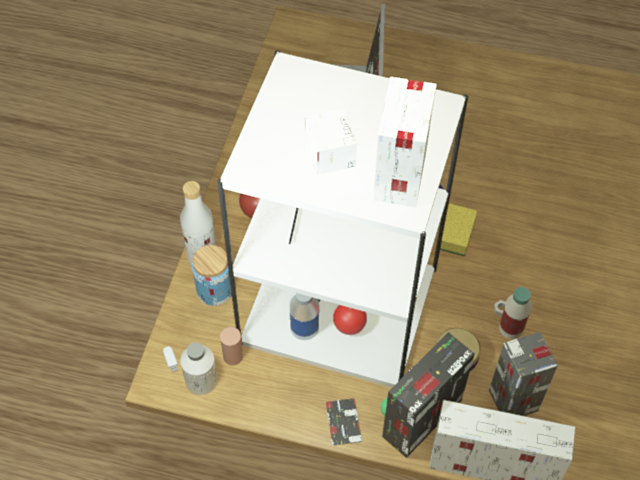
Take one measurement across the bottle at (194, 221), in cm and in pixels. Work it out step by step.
Physical size ≈ 5.9 cm
Endpoints: (181, 224), (212, 219)
Apparent size = sqrt((212 - 181)^2 + (224 - 219)^2) = 31 px
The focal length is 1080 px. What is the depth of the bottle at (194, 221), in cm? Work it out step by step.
Distance from the camera = focal length * physical size / apparent size = 1080 * 5.9 / 31 = 205.5 cm
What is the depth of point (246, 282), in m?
2.12
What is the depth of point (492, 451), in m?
1.79
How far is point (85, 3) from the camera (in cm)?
359.9
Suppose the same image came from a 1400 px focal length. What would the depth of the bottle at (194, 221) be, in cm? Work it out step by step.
Distance from the camera = focal length * physical size / apparent size = 1400 * 5.9 / 31 = 266.5 cm
